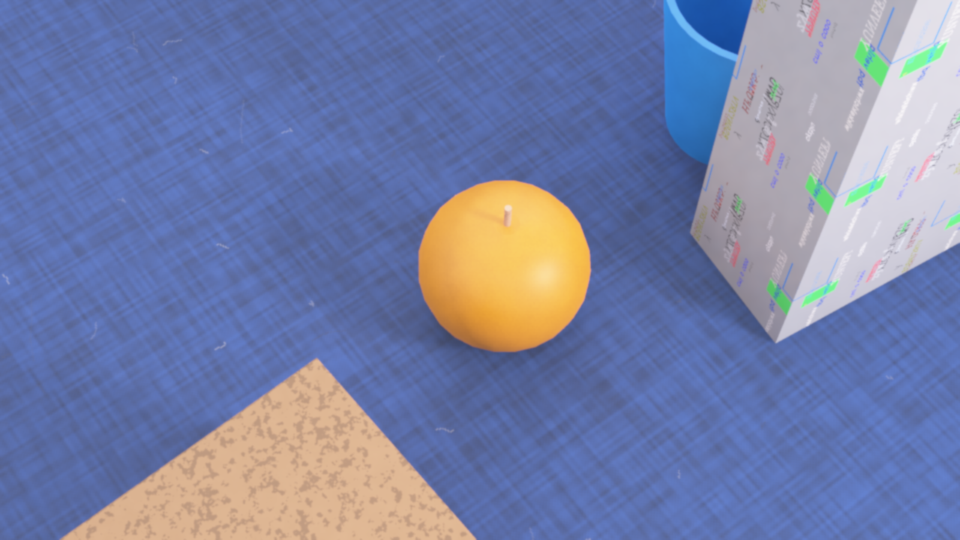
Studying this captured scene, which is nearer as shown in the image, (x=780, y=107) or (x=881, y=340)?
(x=780, y=107)

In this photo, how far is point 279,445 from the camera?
1.466 ft

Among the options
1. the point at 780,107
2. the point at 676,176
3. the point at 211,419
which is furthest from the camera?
the point at 676,176

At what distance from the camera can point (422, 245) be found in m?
0.537

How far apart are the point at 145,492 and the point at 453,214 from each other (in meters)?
0.152

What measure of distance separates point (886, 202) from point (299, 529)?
0.743ft

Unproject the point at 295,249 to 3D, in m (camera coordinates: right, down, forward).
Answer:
(-0.072, -0.008, 0.579)

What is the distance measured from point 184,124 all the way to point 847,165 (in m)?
0.279

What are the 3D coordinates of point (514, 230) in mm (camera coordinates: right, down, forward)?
(12, -14, 517)

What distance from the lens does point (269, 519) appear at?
435 mm

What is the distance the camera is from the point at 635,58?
631 millimetres

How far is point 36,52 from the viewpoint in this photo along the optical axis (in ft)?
2.053

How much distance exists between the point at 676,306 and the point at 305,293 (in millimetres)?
143

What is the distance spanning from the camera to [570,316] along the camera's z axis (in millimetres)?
534

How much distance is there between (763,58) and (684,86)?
91mm

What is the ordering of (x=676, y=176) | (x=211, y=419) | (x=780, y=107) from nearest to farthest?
(x=780, y=107)
(x=211, y=419)
(x=676, y=176)

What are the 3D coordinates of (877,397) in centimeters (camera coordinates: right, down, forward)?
(14.8, 4.7, 55.2)

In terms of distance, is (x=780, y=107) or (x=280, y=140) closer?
(x=780, y=107)

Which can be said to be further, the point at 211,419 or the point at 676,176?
the point at 676,176

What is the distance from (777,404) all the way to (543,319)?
9.7cm

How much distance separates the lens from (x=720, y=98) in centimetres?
55.6

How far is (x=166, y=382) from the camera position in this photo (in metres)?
0.549

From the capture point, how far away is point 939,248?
57.9 centimetres
